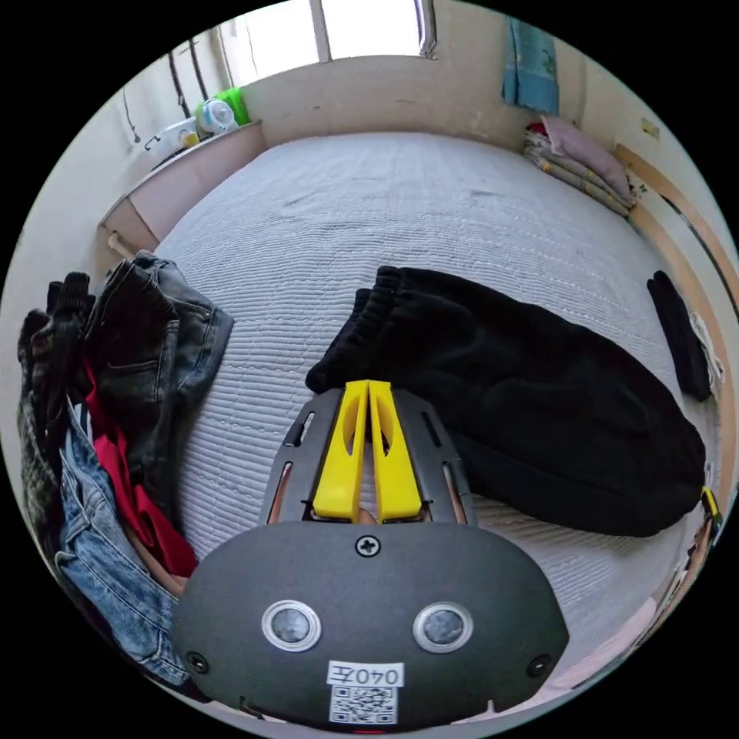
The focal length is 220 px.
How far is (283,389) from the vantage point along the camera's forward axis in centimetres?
26.5

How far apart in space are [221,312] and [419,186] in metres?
0.606

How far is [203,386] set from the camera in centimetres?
25.6

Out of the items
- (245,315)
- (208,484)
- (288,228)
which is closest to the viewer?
(208,484)

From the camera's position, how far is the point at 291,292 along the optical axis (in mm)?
328

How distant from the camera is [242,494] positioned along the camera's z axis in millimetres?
214

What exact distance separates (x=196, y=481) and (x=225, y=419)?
10.1 cm

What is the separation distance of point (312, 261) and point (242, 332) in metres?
0.178

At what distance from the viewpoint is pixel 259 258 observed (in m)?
0.375

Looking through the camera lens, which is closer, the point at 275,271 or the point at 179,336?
the point at 179,336

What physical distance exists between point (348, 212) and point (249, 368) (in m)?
0.411

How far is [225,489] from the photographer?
0.215 meters

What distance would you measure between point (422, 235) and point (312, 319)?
278 millimetres

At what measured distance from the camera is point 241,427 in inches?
9.73

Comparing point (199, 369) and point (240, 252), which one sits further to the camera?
point (240, 252)

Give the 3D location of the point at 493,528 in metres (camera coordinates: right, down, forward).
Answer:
(0.137, 0.171, 0.187)

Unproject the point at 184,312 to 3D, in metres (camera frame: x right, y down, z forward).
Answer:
(-0.284, -0.096, 0.245)

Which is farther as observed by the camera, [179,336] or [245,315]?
[245,315]

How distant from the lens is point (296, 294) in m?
0.326

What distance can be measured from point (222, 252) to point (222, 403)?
405mm

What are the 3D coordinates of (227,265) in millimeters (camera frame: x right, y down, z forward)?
(-322, -247, 379)

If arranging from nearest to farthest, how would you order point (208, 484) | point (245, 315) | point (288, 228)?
point (208, 484) < point (245, 315) < point (288, 228)

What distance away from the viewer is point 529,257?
347mm
